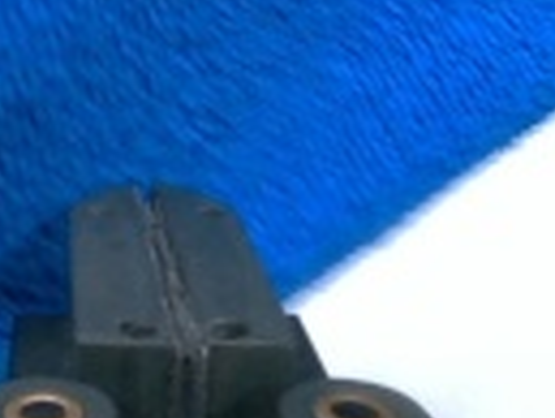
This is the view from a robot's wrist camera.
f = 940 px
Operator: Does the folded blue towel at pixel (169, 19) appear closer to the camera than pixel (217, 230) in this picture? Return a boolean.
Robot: false
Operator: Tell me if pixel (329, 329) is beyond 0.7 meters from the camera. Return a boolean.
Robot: false
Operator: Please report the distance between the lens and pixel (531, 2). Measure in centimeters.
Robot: 17.3 centimeters
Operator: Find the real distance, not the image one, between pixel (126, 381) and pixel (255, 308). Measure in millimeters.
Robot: 14 millimeters
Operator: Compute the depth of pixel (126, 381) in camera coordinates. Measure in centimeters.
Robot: 7.6 centimeters
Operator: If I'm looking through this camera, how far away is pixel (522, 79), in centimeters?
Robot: 16.9 centimeters
